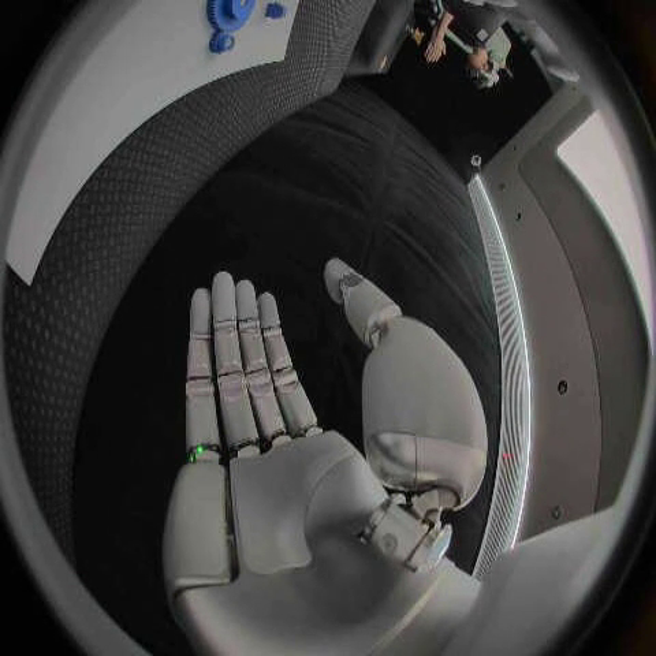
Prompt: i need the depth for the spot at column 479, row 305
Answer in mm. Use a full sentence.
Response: Measured from the camera, the spot at column 479, row 305 is 960 mm away.

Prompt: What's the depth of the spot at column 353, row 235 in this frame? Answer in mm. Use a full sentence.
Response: Seen from the camera, the spot at column 353, row 235 lies at a depth of 707 mm.

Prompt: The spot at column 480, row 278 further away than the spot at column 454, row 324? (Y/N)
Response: Y

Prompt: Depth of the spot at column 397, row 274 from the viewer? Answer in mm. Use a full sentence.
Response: The camera depth at the spot at column 397, row 274 is 733 mm.

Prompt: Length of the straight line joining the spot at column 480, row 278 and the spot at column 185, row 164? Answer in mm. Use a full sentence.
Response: A string stretched from the spot at column 480, row 278 to the spot at column 185, row 164 would measure 1667 mm.

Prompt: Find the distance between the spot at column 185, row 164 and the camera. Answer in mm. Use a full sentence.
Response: Judging by eye, the spot at column 185, row 164 is 154 mm from the camera.

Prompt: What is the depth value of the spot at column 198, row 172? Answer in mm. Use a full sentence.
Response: The spot at column 198, row 172 has a depth from the camera of 185 mm.

